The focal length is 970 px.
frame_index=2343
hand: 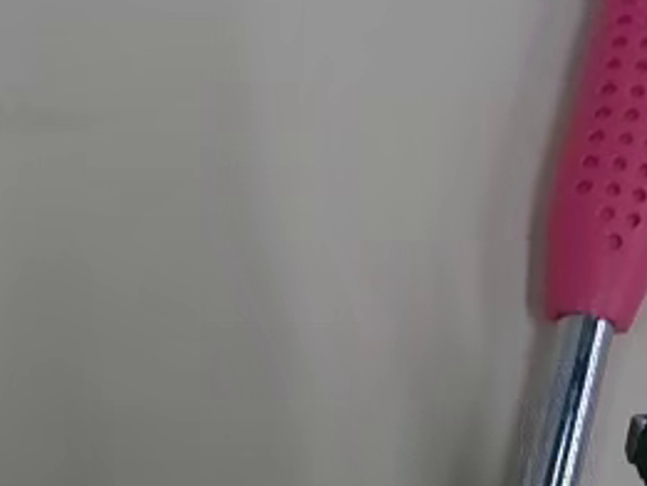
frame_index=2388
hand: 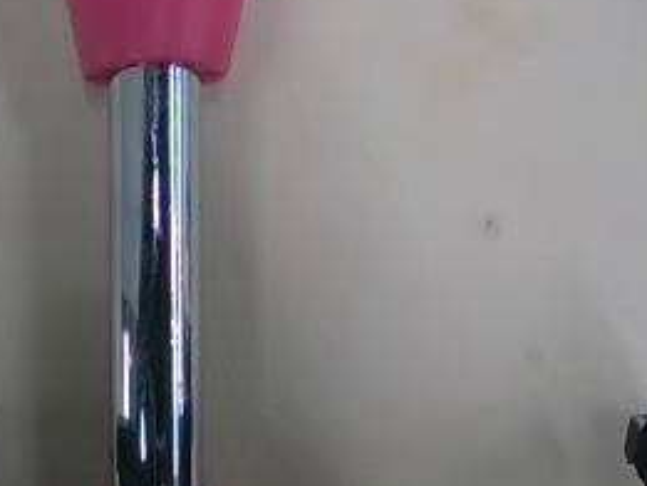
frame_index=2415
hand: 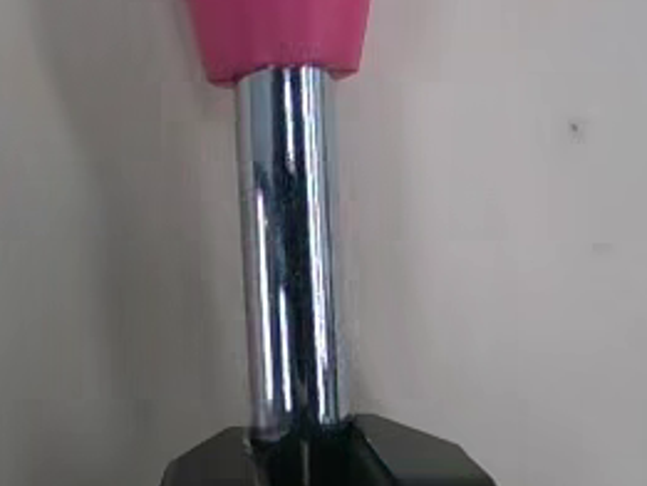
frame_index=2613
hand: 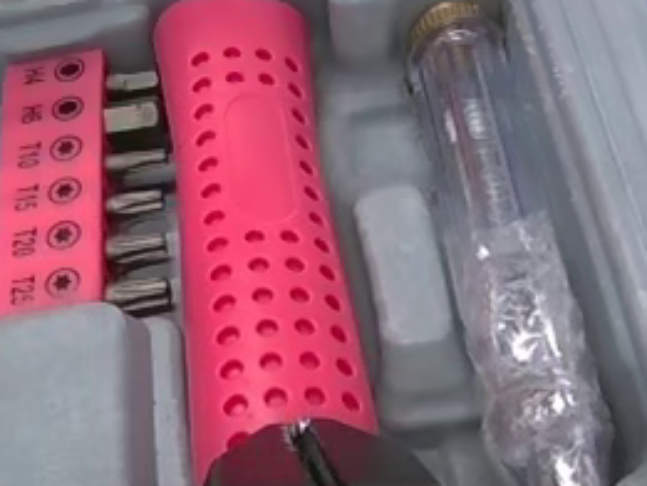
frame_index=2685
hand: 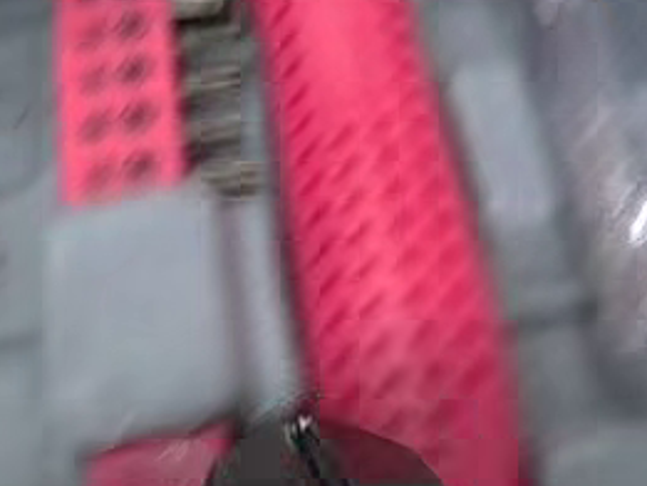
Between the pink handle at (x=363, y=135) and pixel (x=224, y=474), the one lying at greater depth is the pink handle at (x=363, y=135).
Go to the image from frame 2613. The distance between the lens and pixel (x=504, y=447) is 11.3 centimeters.
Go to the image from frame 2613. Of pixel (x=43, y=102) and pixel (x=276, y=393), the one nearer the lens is pixel (x=276, y=393).
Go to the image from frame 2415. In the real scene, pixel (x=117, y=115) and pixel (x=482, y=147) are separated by 4.0 centimeters, point to point.
